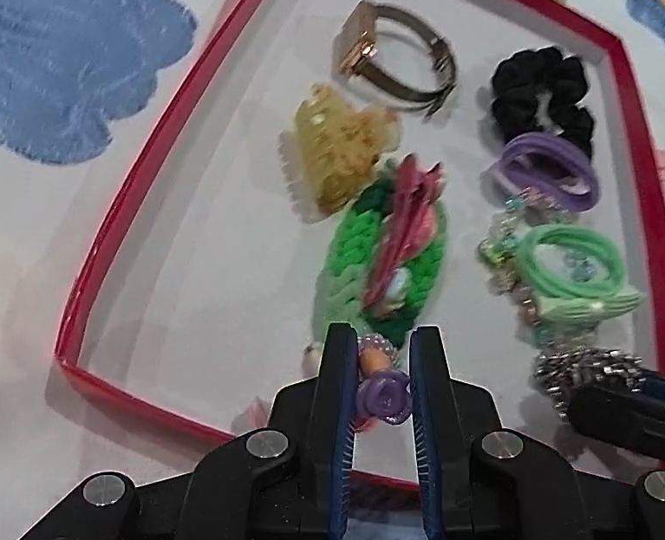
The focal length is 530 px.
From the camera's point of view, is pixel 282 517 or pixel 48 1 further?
pixel 48 1

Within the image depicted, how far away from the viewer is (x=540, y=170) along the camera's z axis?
0.728 feet

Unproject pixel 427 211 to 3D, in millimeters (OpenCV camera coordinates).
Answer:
(31, -19, 174)

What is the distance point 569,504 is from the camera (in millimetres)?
65

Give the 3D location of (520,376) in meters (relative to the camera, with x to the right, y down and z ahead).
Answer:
(0.068, 0.041, 0.186)

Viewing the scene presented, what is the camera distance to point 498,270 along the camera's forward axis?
0.669 ft

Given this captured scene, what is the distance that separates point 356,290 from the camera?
166 millimetres

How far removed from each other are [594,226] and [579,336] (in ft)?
0.22

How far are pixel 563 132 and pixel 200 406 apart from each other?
0.21 m

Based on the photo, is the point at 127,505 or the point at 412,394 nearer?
the point at 127,505

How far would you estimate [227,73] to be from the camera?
20.0 centimetres

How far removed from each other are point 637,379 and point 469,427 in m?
0.11

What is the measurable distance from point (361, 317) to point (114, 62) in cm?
13.0

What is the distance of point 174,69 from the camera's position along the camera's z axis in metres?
0.19

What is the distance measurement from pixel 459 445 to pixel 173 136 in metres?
0.14

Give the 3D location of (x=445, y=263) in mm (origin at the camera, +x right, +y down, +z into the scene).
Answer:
(43, -2, 200)

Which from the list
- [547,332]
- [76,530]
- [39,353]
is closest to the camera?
[76,530]

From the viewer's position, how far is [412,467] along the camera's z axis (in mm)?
160

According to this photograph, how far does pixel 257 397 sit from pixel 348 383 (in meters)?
0.06

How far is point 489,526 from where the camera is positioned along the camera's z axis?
68 mm

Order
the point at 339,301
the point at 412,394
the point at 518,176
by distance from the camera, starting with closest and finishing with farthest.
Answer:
the point at 412,394 < the point at 339,301 < the point at 518,176

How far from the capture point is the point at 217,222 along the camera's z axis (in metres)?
0.18

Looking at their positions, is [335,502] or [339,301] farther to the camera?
[339,301]
